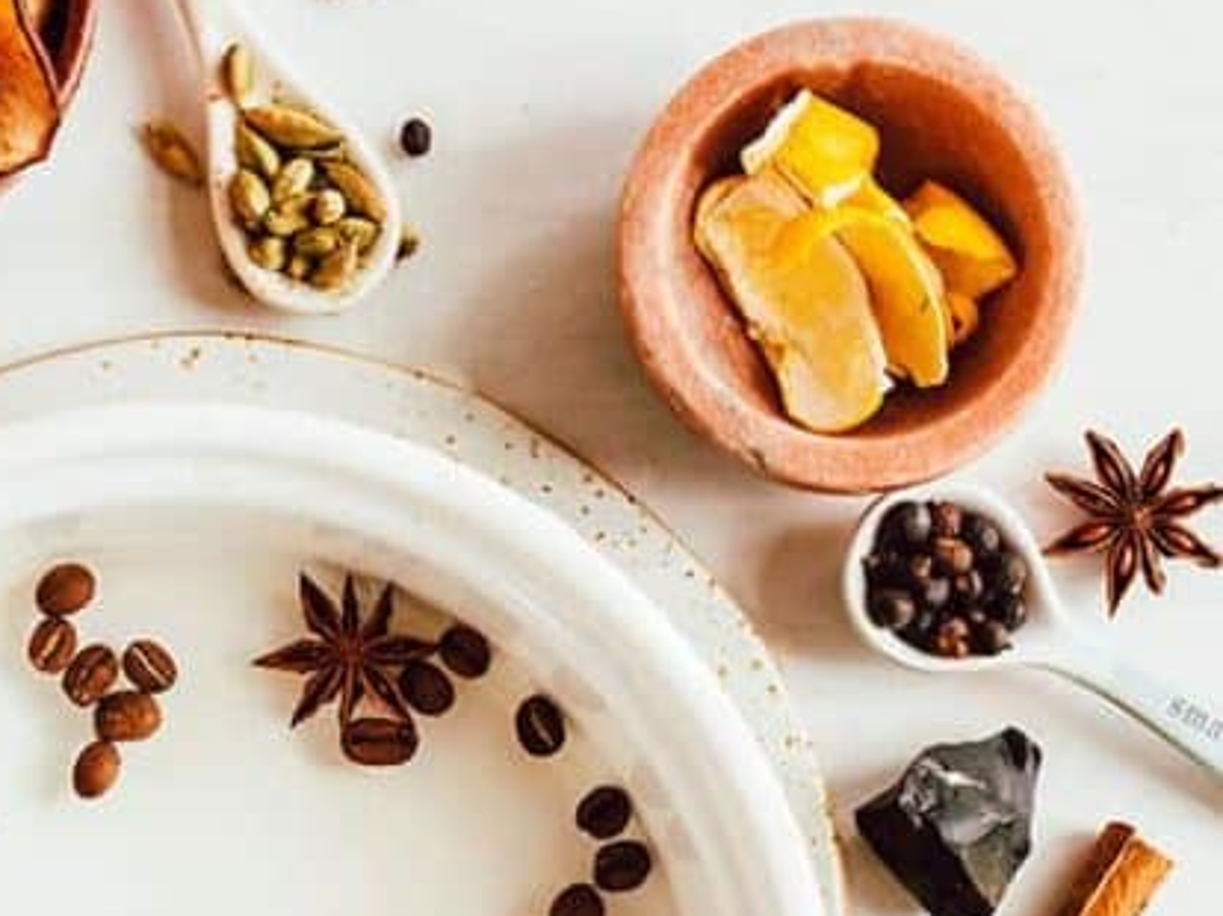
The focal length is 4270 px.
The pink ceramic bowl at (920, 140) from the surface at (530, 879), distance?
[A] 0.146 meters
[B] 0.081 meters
A
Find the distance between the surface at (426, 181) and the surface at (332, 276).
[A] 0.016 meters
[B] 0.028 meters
B
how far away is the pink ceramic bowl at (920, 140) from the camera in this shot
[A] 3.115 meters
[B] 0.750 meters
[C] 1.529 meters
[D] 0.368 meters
B
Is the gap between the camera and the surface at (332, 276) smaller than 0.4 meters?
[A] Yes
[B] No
B
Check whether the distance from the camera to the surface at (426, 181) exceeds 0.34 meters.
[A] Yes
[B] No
A
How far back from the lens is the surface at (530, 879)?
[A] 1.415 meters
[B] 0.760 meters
B
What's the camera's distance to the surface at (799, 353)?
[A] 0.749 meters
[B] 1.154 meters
A
